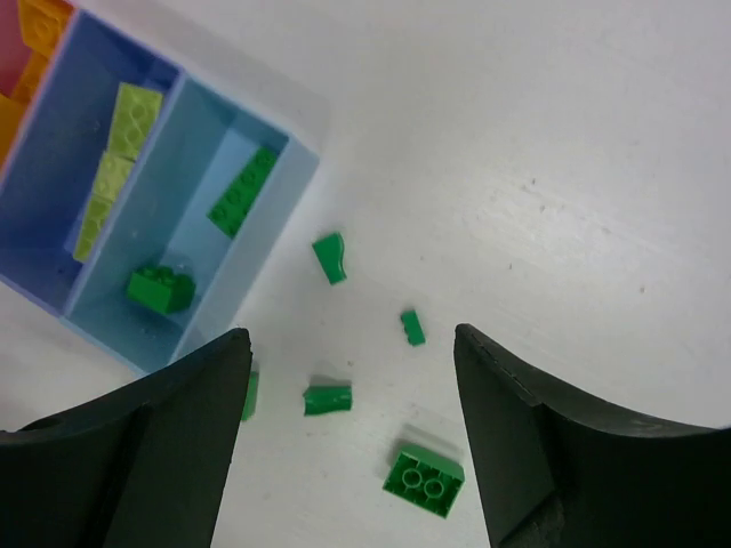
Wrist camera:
Q1. Which way along the image's horizontal axis does the light blue bin near (217, 137) need to go to meet the purple-blue bin near (63, 137)? Reply with left or right.
A1. Left

Q2. To bring the green bricks to the light blue bin near (217, 137), should the robot move it toward the left or the right side of the image?
A2. Left

Q3. Is 26 cm forward too short, in the sense that the gripper's fingertips would stop short of the purple-blue bin near (63, 137)?
A3. No

Q4. Is the green bricks down or up from the purple-blue bin near (63, 137) as it appears in the image?
A4. Down

